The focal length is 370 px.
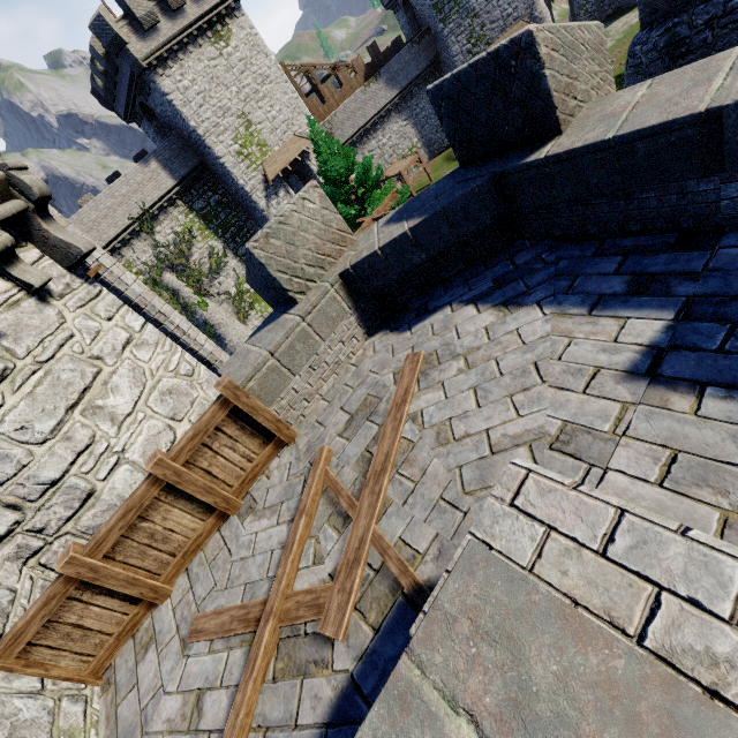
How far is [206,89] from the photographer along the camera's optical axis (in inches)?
1114

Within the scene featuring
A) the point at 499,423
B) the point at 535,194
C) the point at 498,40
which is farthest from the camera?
the point at 498,40

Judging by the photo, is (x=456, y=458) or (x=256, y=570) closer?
(x=456, y=458)

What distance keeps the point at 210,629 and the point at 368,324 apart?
4003 mm

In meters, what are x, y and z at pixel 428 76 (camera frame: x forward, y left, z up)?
(38.81, -6.25, 30.75)

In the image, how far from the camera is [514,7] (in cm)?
3578

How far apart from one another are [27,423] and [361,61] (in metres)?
43.9

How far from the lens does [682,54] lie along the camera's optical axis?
53.8ft

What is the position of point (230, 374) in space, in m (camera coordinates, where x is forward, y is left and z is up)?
(4.84, 1.82, -0.07)

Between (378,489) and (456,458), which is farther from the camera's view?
(378,489)

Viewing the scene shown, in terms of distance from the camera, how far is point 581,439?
9.09ft

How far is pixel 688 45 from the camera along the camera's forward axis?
1612 cm

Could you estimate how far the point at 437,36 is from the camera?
36.4 metres

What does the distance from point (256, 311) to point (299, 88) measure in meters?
21.7

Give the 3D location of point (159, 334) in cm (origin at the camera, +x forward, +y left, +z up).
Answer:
(710, 403, 65)

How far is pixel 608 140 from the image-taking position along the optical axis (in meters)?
3.24

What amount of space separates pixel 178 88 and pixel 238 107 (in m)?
4.35

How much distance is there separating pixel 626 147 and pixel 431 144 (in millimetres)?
45243

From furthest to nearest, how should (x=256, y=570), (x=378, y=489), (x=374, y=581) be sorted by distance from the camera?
(x=256, y=570) → (x=378, y=489) → (x=374, y=581)

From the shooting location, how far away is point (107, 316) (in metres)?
6.20

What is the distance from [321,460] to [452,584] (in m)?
2.65

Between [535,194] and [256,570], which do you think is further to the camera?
[535,194]

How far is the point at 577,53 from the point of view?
12.0 feet
